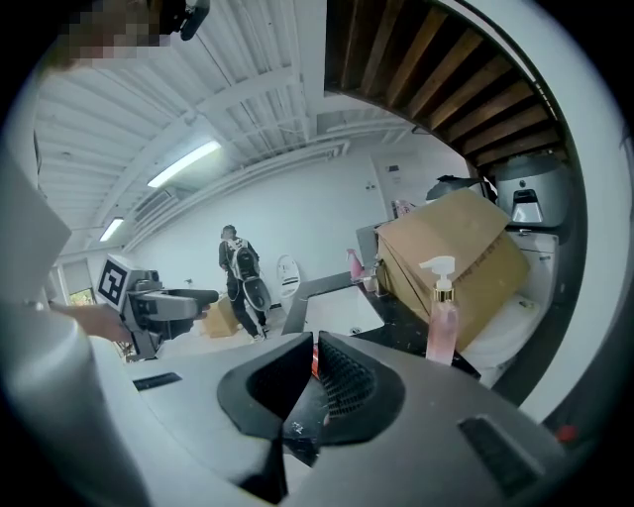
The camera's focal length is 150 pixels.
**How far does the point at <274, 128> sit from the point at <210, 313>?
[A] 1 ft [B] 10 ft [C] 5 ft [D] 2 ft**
B

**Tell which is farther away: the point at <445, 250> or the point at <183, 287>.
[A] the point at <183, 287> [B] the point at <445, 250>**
A

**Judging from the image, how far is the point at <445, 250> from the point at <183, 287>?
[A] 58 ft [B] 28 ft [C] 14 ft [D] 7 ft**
C

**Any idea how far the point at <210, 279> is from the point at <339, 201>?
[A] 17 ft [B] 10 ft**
B

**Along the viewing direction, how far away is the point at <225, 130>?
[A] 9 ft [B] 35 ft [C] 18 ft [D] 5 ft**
D

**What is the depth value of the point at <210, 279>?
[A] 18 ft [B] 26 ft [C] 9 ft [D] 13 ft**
C

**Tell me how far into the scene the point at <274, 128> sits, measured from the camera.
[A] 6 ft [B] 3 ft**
A

